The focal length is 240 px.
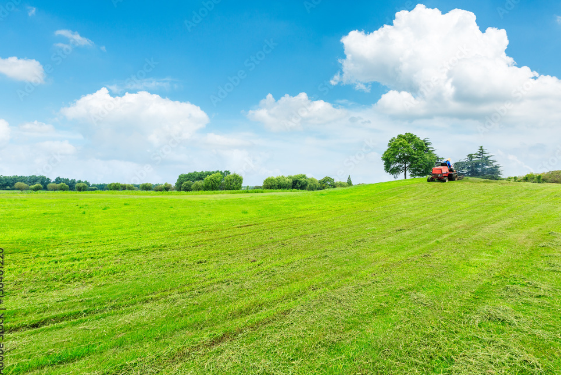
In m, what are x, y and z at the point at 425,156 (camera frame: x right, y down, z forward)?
(27.84, -5.77, 47.06)

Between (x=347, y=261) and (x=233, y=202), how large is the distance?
1468 cm

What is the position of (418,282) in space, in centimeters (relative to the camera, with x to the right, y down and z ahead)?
(285, 197, 505)

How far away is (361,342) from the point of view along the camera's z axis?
3229 millimetres

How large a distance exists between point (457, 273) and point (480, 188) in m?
20.3

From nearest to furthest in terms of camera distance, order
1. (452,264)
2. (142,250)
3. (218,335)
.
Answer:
1. (218,335)
2. (452,264)
3. (142,250)

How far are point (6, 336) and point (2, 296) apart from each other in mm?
1841

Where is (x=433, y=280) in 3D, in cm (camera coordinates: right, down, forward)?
(319, 196, 510)

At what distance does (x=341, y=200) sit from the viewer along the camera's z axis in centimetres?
2121

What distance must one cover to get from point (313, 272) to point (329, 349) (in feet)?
8.22

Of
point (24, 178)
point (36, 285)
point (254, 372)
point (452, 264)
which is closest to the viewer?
point (254, 372)

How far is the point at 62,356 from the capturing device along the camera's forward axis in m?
3.03

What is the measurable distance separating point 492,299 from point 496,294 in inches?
12.5

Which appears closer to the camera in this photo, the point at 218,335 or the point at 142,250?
the point at 218,335

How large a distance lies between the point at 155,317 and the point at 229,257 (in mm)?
3006

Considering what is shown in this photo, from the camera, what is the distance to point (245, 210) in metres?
15.2

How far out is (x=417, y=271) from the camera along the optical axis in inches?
222

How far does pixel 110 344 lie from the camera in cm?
324

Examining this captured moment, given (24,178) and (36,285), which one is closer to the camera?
(36,285)

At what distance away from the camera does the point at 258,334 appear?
3406 mm

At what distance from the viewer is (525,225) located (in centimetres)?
979

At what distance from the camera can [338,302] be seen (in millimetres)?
4248

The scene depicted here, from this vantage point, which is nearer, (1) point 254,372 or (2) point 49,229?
(1) point 254,372
